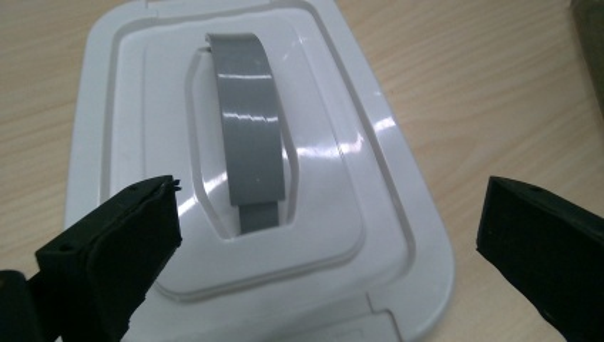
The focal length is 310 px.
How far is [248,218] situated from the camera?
0.140 metres

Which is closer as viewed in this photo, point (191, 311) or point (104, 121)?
point (191, 311)

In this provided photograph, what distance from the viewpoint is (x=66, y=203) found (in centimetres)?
14.7

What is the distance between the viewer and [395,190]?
6.07 inches

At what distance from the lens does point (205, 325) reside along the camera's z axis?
0.415ft

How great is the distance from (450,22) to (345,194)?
0.562 ft

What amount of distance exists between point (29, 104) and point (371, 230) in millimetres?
211

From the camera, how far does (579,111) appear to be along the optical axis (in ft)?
0.631

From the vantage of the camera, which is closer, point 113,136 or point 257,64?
point 257,64

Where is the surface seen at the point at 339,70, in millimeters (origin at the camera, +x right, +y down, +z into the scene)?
(23, -63, 193)

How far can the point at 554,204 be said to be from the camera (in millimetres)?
66

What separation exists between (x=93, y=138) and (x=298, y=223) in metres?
0.121

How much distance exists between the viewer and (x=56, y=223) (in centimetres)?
15.1

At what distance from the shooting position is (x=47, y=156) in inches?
6.62

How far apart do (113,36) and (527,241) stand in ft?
0.791

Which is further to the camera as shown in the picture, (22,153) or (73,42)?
(73,42)

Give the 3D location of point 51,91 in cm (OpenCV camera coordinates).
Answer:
(-15.4, -4.9, 18.9)

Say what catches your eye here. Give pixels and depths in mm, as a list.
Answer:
- grey handle (248, 134): 131 mm
- lid (342, 113): 177 mm
